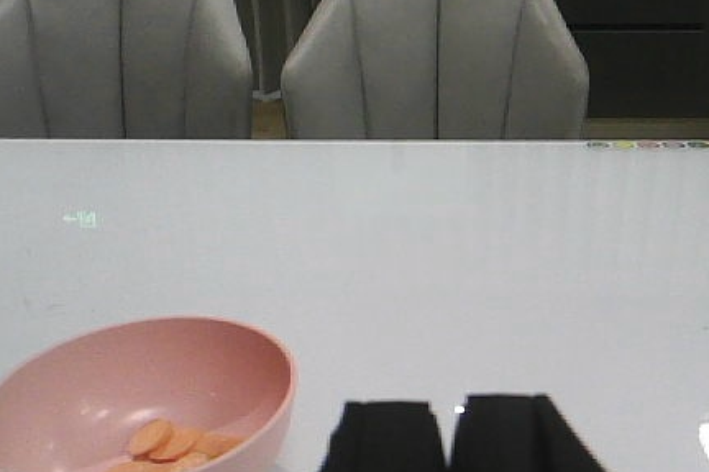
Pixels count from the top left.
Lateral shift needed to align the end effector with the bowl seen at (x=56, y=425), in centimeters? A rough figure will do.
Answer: left 18
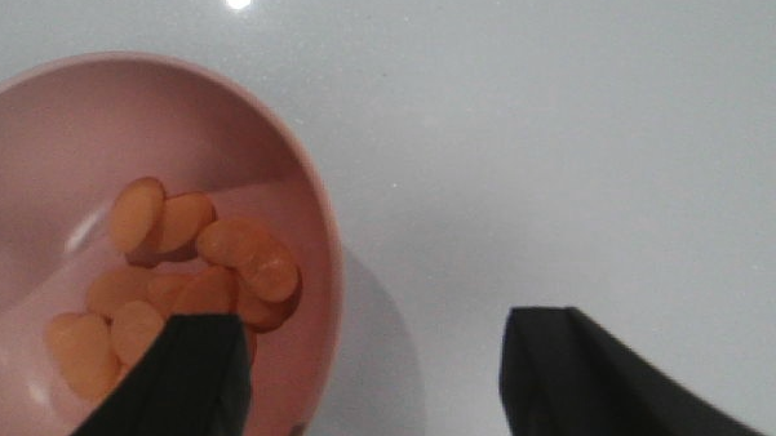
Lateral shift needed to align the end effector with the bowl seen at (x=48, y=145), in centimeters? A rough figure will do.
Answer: left 10
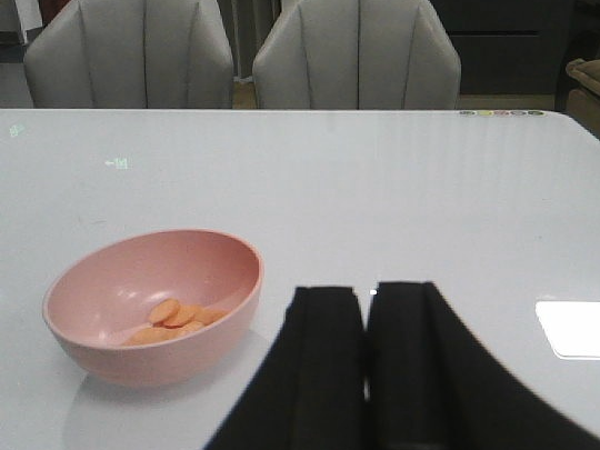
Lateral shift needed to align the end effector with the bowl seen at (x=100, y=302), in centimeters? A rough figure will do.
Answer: left 18
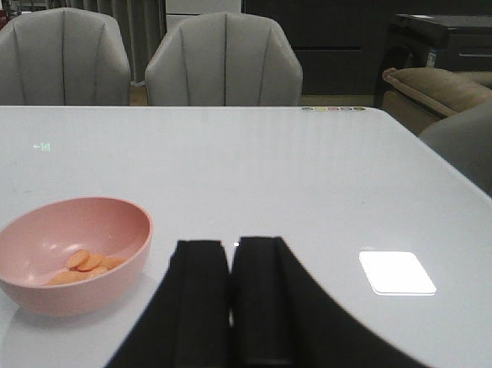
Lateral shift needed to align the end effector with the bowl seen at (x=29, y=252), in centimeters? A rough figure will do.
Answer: left 18
